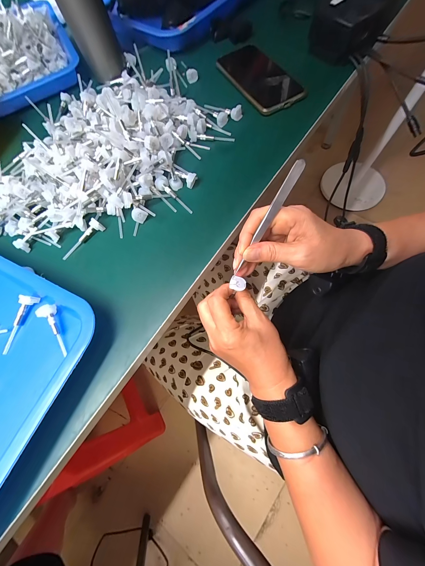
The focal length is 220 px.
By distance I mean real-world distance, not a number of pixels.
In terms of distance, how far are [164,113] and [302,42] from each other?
0.260 metres

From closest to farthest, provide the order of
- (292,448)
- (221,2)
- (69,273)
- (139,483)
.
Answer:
1. (292,448)
2. (69,273)
3. (221,2)
4. (139,483)

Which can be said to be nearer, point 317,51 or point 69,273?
point 69,273

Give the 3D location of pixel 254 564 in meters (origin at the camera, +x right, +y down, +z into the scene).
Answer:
(0.051, 0.336, 0.262)

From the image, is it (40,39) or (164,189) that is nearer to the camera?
(164,189)

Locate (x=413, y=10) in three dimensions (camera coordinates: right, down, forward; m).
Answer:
(0.453, -0.616, 0.495)

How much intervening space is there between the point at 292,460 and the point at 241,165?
1.185 feet

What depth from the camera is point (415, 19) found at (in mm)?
531

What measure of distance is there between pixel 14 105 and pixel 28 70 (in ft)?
0.294

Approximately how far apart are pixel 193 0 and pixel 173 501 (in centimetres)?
138.7

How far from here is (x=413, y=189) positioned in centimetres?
104.0

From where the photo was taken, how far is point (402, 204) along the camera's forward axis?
41.15 inches

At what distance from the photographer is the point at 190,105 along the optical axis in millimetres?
334

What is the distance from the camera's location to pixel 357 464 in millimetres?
210

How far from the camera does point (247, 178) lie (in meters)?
0.305

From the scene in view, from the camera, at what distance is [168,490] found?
81.4 cm

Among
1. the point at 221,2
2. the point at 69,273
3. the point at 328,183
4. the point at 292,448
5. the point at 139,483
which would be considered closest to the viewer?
the point at 292,448

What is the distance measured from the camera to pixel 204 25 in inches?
15.01

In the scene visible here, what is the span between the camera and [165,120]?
0.306 metres

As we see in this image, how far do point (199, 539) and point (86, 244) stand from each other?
41.32 inches

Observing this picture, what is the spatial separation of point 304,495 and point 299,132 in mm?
439

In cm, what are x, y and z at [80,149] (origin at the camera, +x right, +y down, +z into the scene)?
(-17.3, -17.6, 28.8)

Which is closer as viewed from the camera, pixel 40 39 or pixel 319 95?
pixel 319 95
